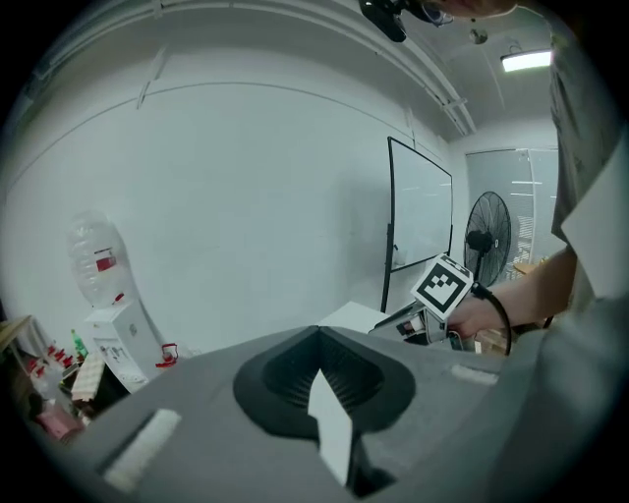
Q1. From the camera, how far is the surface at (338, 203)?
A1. about 99.0 cm

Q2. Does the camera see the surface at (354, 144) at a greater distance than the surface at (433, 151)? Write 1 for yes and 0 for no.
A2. 0

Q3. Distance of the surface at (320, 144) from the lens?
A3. about 85.7 cm

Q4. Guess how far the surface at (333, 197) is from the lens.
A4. about 96.7 cm

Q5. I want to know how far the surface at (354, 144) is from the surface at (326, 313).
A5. about 133.1 cm

